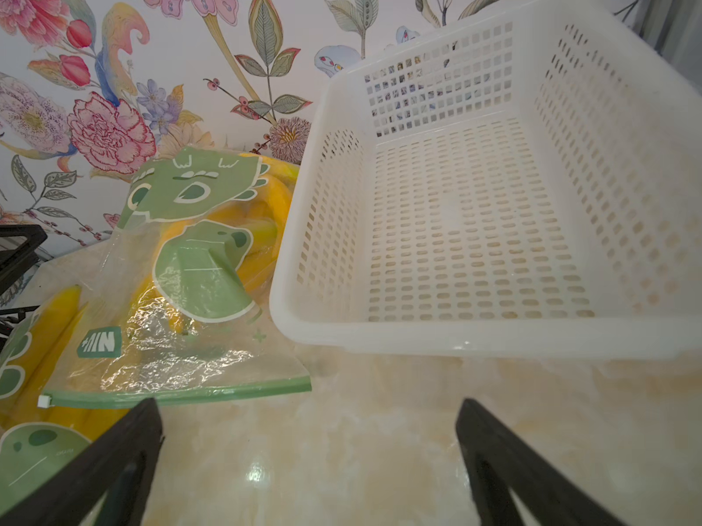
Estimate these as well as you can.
The white perforated basket seen at 517,207 is where the bag seen at 178,338 has to end up. Which way does it move, left or right?
a) right
b) left
a
Toward the white perforated basket seen at 517,207 in the image: is the bag seen at 178,338 moved up or down?
a) down
b) up
b
